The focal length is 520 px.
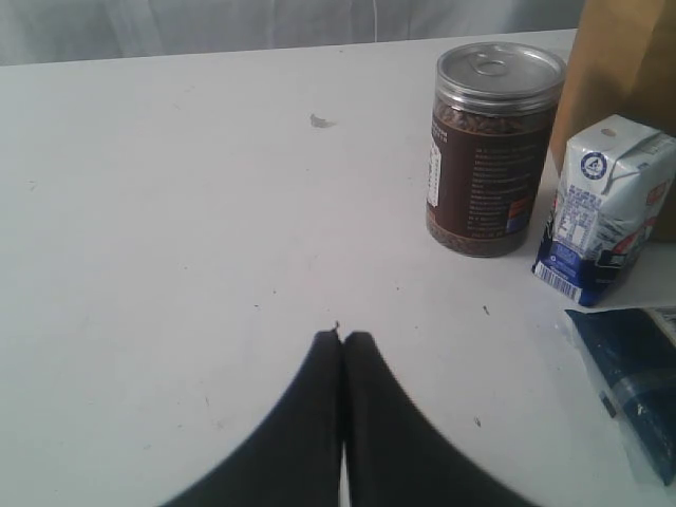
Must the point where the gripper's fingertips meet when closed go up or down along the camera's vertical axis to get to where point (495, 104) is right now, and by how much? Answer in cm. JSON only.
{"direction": "up", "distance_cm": 10.0}

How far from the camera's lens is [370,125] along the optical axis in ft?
1.681

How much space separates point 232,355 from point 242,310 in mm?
35

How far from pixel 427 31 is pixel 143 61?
1.306ft

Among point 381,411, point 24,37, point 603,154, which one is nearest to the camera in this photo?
point 381,411

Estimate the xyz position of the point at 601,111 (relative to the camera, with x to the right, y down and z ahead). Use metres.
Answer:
(0.164, -0.073, 0.325)

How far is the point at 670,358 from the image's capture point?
0.850ft

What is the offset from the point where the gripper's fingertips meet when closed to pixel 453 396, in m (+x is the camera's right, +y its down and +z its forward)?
(0.060, 0.055, 0.154)

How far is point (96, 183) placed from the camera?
45.3cm

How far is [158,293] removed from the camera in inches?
13.51

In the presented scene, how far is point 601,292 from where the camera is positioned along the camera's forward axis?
0.310 m

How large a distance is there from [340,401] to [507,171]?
25.2 centimetres

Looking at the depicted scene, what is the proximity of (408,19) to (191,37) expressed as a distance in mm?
308

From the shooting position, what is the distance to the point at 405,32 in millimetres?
760

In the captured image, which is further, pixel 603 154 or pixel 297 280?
pixel 297 280

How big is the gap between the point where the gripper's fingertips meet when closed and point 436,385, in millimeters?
176

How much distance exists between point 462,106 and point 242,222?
18.9cm

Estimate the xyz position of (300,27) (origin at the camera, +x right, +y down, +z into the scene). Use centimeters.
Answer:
(-5.1, -28.5, 73.8)

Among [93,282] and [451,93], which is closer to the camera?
[451,93]

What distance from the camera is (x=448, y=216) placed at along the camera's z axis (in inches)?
13.61

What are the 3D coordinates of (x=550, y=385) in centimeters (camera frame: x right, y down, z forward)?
(11.3, 8.2, 27.6)

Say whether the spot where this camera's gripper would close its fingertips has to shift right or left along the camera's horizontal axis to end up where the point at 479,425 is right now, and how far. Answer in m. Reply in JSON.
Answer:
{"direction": "right", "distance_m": 0.069}

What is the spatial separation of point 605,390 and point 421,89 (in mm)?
385

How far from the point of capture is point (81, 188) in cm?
44.7

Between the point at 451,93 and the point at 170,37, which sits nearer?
the point at 451,93

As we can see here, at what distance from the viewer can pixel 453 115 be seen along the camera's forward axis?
0.980ft

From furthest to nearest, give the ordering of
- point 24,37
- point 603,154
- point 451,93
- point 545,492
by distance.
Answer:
point 24,37, point 451,93, point 603,154, point 545,492
